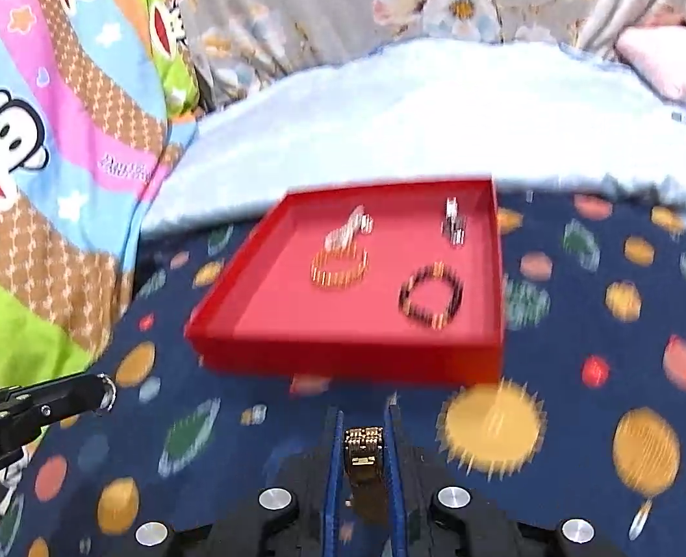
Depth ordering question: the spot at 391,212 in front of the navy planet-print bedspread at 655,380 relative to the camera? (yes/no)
No
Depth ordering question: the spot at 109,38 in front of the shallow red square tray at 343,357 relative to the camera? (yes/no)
No
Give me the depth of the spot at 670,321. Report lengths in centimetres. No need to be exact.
Approximately 25 centimetres
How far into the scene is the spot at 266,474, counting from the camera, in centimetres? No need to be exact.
Approximately 24 centimetres
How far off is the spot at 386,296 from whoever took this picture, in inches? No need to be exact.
Approximately 14 inches
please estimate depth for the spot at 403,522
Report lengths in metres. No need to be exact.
Approximately 0.07 metres
